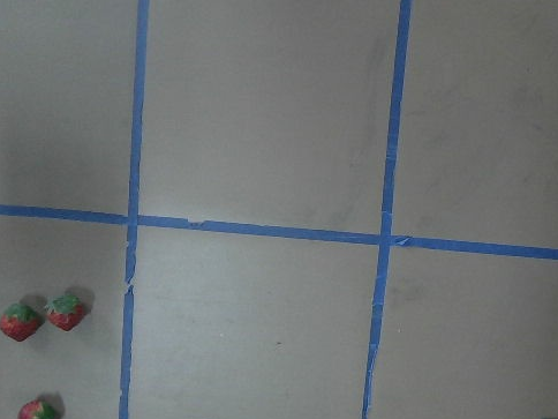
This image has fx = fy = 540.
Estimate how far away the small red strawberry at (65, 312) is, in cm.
50.6
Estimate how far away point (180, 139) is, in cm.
50.8
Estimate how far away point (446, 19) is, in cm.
48.4
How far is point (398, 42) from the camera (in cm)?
48.8
